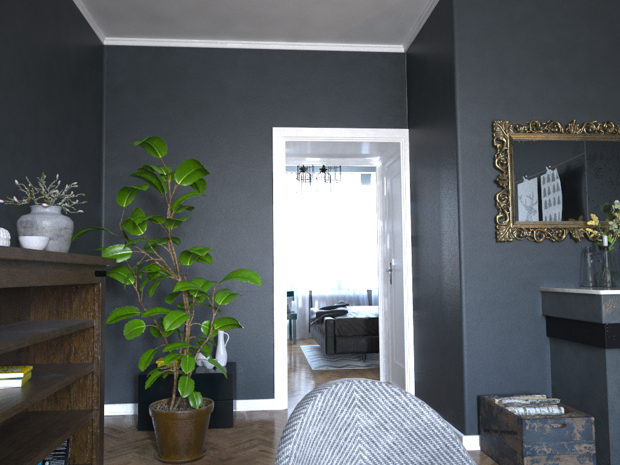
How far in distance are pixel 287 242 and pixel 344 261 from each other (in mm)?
1005

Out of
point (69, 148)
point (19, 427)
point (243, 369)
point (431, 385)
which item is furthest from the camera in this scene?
point (243, 369)

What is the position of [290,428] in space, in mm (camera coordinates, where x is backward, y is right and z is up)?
(-1165, -41, -407)

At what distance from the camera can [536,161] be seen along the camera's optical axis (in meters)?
3.40

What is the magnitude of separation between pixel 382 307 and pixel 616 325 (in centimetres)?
272

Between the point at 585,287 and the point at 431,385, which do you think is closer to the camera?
the point at 585,287

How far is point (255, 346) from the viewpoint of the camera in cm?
431

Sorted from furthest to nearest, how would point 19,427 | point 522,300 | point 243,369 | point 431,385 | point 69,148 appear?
point 243,369 → point 431,385 → point 69,148 → point 522,300 → point 19,427

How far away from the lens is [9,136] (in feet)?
8.93

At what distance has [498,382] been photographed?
3308 millimetres

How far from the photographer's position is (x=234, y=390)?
152 inches

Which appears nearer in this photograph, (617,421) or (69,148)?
(617,421)

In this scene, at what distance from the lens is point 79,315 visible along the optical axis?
9.41 feet

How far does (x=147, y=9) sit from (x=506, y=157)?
2.72 metres

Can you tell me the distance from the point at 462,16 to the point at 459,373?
2.27m

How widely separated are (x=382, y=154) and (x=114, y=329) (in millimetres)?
2895

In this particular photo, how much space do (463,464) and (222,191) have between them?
3439 mm

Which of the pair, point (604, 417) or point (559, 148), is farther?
point (559, 148)

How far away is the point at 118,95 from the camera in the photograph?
4.34 metres

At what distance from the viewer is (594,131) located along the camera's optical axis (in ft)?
11.4

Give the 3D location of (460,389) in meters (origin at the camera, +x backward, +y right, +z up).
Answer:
(-3.35, 0.94, -0.92)

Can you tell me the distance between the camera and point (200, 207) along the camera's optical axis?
4343 mm

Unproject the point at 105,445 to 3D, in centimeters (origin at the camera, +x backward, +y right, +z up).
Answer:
(-340, -130, -130)
